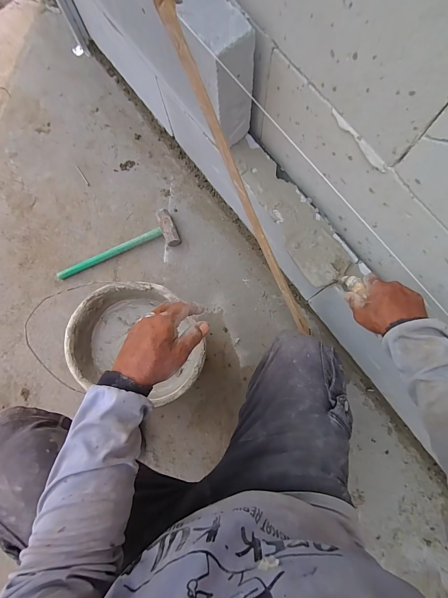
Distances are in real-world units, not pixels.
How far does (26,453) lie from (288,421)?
1.200 ft

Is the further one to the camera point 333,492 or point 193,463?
point 193,463

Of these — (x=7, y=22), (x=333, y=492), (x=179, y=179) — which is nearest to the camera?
(x=333, y=492)

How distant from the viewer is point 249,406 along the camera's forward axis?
51.8cm

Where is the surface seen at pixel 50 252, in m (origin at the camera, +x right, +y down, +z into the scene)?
(-0.516, -0.136, 0.839)

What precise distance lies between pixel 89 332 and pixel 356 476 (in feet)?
2.43

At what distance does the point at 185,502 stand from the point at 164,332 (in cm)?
26.7

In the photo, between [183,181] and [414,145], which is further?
[183,181]

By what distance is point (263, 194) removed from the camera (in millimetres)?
605

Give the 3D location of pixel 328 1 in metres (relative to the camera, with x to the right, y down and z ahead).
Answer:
(0.121, -0.345, 0.359)

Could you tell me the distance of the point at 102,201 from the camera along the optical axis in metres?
0.87

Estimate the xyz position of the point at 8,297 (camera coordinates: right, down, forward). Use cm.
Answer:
(-63.7, -0.1, 82.3)

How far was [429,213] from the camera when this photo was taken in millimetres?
407

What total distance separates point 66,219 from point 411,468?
115.0 centimetres

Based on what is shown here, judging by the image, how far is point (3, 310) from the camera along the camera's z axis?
81.9 centimetres

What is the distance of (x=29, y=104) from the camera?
3.110 ft

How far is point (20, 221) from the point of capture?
87.1 centimetres

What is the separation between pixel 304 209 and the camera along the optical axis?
23.30 inches

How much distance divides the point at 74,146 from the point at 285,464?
1041mm

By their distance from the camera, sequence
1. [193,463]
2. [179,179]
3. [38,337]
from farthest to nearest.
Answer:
[179,179] > [38,337] > [193,463]

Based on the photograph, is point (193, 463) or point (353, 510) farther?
point (193, 463)

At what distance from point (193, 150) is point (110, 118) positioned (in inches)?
13.47

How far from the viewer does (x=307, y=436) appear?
0.45 m
